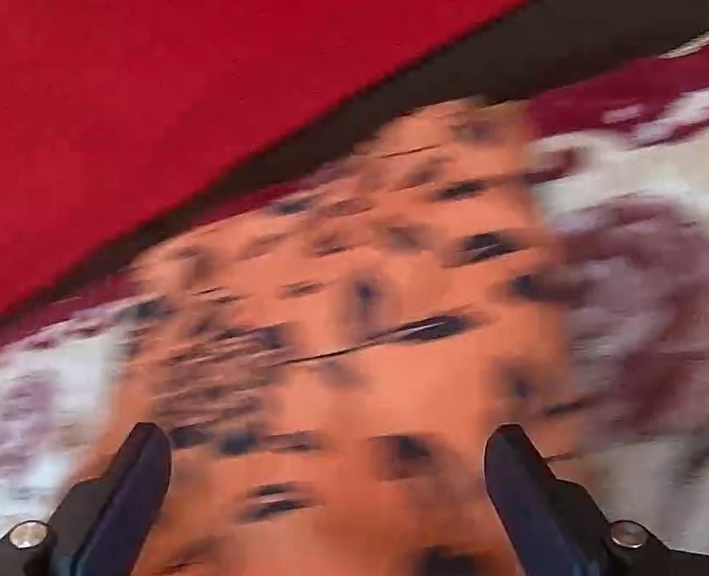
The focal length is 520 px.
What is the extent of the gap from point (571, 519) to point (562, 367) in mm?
162

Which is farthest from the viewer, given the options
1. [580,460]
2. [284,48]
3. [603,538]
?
[284,48]

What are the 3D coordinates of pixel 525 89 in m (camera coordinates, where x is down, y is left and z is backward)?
(-0.173, -0.154, -0.421)

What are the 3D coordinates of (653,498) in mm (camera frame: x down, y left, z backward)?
(86, -125, -177)

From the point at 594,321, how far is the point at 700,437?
0.266 feet

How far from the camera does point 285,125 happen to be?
49.2 centimetres

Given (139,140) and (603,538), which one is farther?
(139,140)

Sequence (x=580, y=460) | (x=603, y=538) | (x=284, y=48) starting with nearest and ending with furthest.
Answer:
(x=603, y=538) < (x=580, y=460) < (x=284, y=48)

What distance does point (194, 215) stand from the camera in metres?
0.561

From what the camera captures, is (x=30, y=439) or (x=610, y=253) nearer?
(x=610, y=253)

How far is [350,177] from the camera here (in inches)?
16.13

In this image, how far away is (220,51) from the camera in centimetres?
46.6

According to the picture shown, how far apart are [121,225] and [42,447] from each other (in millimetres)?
283

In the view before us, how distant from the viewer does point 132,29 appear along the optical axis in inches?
18.30

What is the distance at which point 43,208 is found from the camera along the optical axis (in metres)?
0.594

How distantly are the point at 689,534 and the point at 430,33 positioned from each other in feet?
1.378

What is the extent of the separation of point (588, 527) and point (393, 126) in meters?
0.410

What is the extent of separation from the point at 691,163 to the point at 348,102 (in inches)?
12.30

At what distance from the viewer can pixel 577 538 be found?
0.252 feet

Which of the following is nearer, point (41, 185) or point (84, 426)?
point (84, 426)

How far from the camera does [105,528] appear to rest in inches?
3.00

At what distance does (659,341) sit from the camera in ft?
0.708

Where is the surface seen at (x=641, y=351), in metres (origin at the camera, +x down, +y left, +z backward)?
(0.030, -0.135, -0.218)
